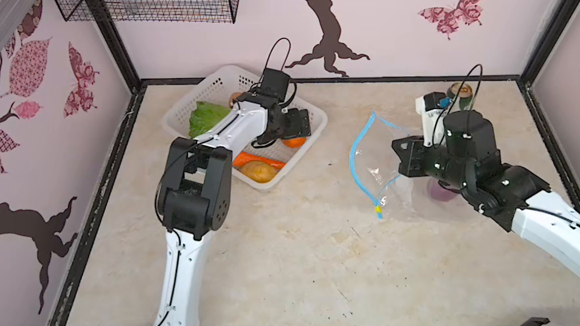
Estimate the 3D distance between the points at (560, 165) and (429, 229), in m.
0.440
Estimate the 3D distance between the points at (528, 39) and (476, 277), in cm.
71.3
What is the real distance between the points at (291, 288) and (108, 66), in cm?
78.4
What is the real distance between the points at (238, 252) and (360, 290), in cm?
27.7
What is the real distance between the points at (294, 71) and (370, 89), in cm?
23.7
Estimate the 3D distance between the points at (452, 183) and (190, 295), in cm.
44.3
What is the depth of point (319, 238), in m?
0.934
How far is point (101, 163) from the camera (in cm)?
111.0
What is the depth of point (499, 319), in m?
0.820
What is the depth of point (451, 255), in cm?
90.3
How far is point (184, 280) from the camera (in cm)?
63.2
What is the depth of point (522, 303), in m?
0.838
